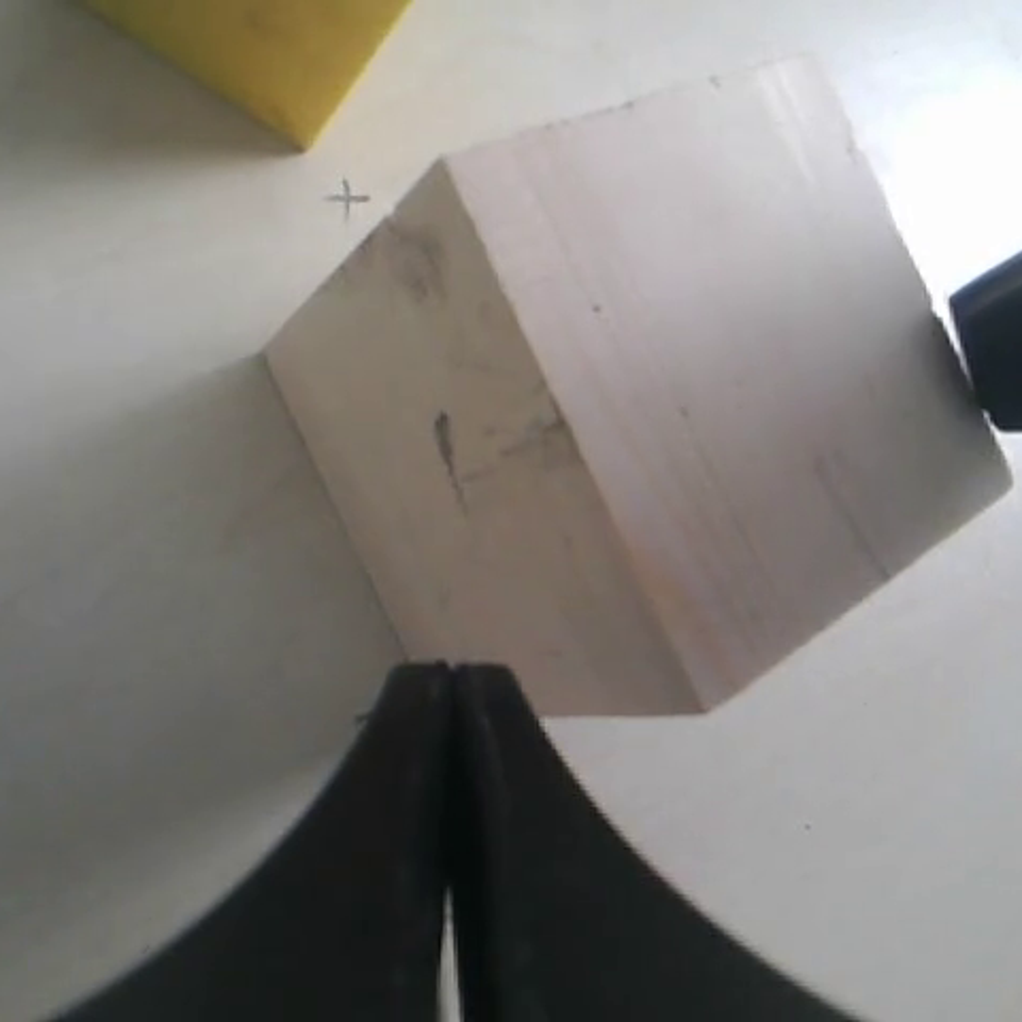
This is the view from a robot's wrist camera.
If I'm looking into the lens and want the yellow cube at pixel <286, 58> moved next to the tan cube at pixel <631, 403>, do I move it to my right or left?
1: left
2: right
1: left

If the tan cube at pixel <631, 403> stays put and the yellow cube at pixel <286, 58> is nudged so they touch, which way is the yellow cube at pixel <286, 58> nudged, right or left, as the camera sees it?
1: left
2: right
2: right

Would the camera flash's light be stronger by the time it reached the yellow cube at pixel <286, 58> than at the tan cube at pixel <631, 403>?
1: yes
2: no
2: no

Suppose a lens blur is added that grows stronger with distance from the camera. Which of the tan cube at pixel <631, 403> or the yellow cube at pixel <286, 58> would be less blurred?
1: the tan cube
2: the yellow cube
1: the tan cube

